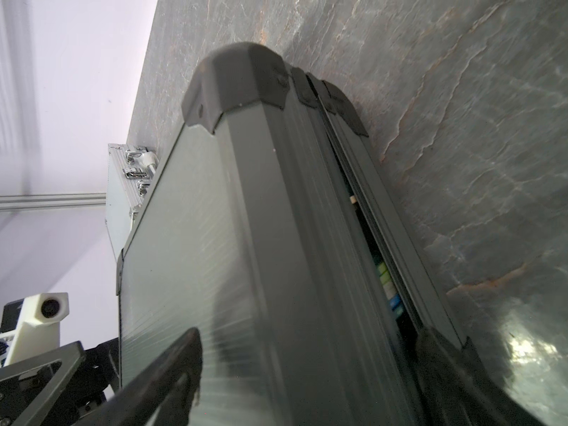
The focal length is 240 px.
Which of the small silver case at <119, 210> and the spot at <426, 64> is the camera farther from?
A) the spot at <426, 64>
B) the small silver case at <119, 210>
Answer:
B
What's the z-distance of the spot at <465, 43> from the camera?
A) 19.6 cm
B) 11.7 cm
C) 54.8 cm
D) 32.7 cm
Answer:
B
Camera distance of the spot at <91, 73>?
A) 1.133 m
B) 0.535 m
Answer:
B
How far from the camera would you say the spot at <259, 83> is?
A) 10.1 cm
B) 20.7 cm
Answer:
A
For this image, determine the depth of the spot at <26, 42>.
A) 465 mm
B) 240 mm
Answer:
A
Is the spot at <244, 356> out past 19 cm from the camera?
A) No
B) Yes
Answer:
A
